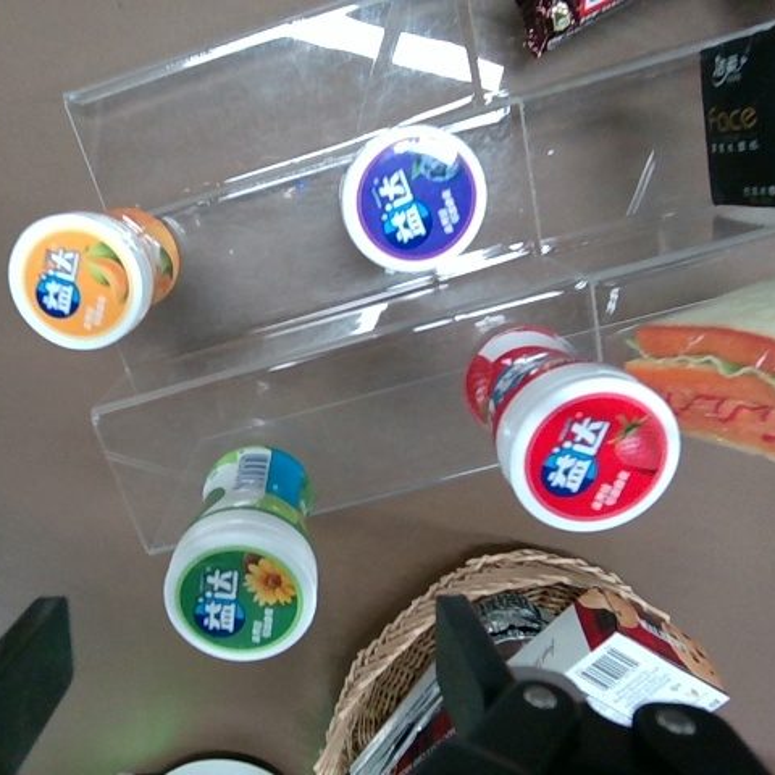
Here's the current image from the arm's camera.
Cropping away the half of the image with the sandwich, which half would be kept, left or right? left
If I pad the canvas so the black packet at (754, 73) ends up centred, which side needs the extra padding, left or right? right
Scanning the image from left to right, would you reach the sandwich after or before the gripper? after
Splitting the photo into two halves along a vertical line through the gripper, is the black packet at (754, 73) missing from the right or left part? left
